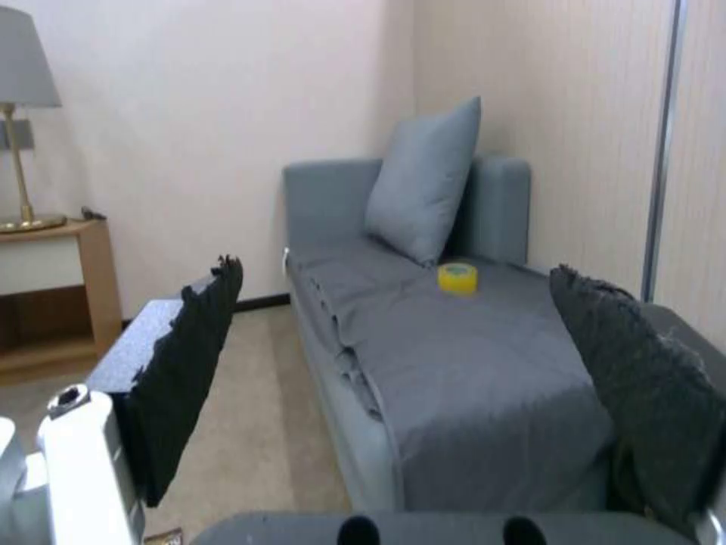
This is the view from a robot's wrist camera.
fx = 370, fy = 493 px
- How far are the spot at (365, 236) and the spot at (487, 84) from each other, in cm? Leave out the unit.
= 74.7
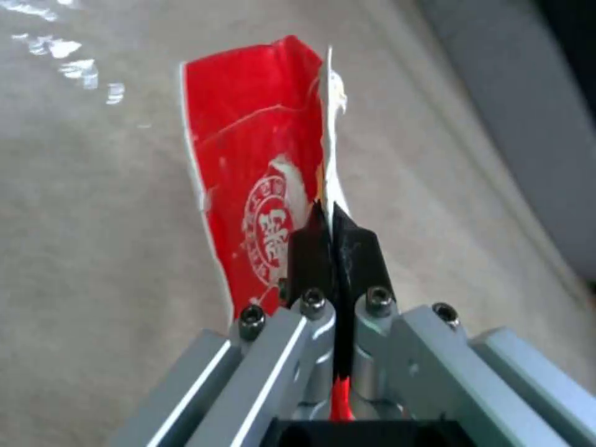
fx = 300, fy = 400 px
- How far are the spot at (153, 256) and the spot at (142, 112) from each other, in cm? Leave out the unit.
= 8.3
